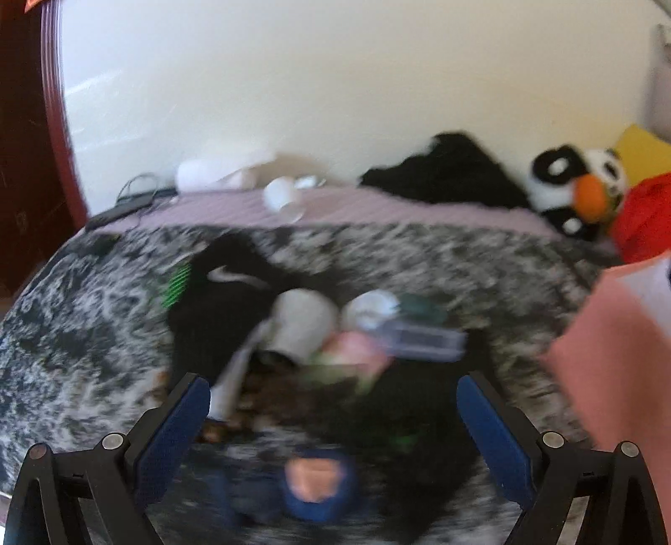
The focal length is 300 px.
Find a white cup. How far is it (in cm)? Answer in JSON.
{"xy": [283, 199], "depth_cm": 43.6}
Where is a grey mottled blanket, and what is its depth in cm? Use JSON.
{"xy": [84, 341], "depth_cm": 25.1}
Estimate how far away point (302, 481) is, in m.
0.15
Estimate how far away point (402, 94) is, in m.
0.51
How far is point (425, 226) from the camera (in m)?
0.45
